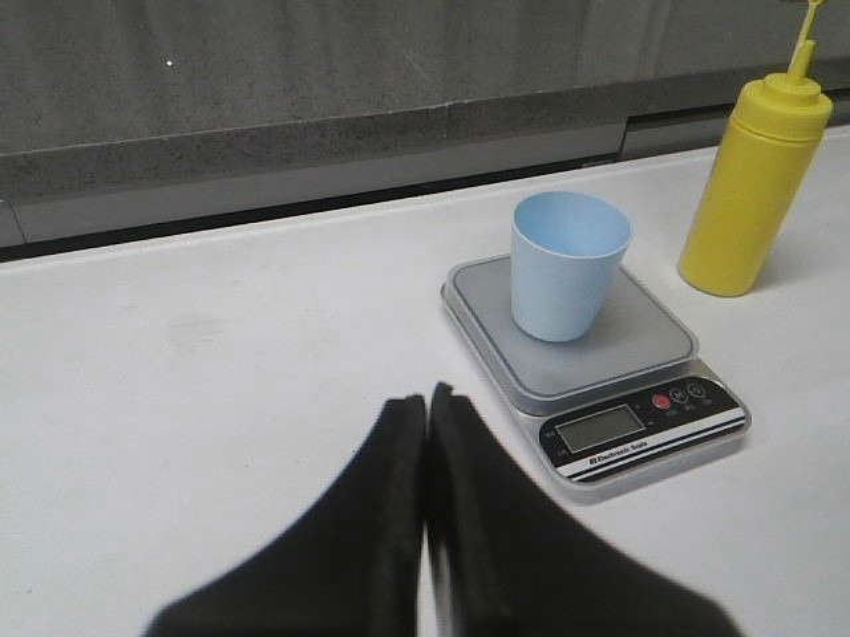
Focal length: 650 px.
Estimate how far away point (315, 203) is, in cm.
62.9
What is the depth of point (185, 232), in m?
0.599
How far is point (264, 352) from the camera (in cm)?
47.9
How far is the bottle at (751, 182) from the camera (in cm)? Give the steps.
Real span ≈ 20.1 cm
Opposite edges: (705, 291), (812, 41)
Apparent span = √((812 − 705)² + (291 − 41)²) = 272 px
Distance = focal length × real span ÷ apparent span = 650 × 20.1 ÷ 272 = 48.0 cm
